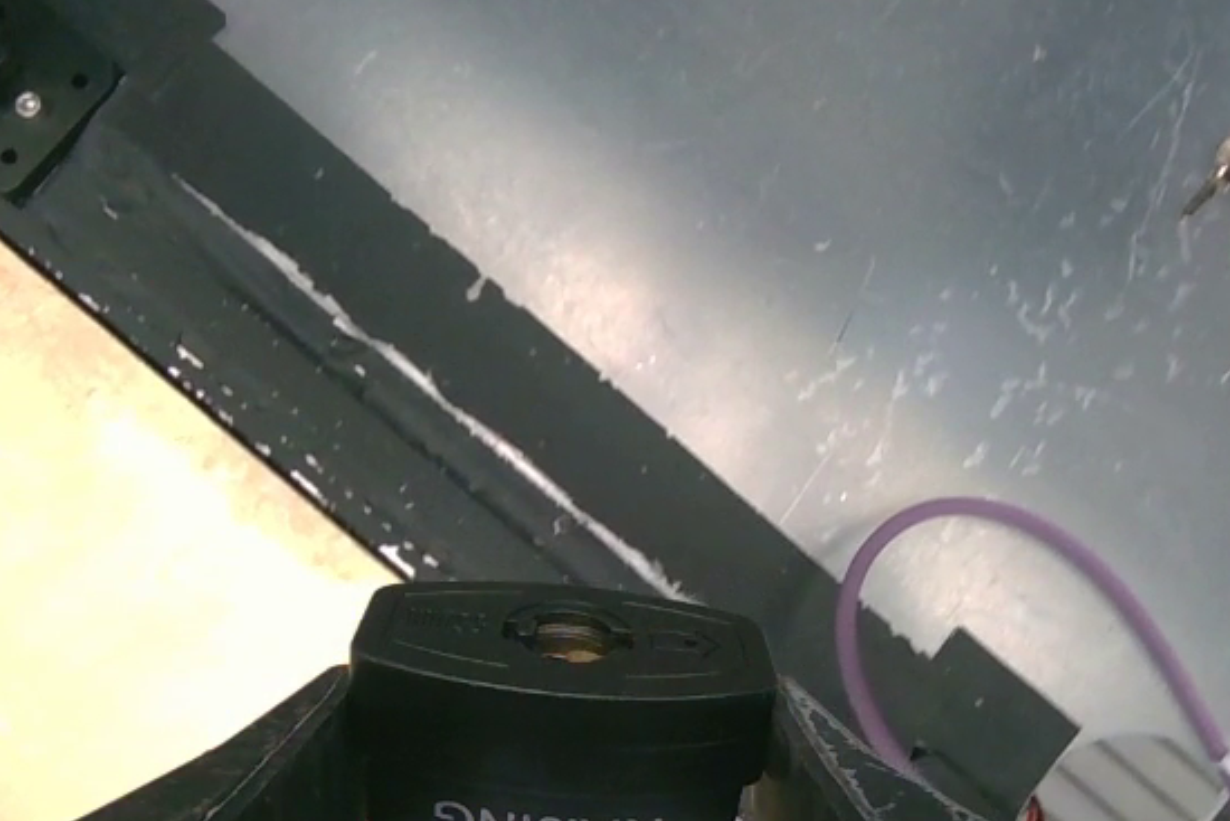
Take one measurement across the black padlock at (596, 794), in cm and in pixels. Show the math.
True size ≈ 4.9 cm
Opposite edges: (367, 794), (739, 794)
Size in the image = 739 − 367 = 372 px
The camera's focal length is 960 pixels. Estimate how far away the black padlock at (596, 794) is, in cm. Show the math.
Distance = focal length × true size ÷ size in the image = 960 × 4.9 ÷ 372 = 12.6 cm
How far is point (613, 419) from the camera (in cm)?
38.3
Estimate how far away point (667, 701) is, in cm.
11.9
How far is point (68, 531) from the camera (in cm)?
37.5
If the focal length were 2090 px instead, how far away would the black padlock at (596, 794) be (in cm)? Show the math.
Distance = focal length × true size ÷ size in the image = 2090 × 4.9 ÷ 372 = 27.5 cm
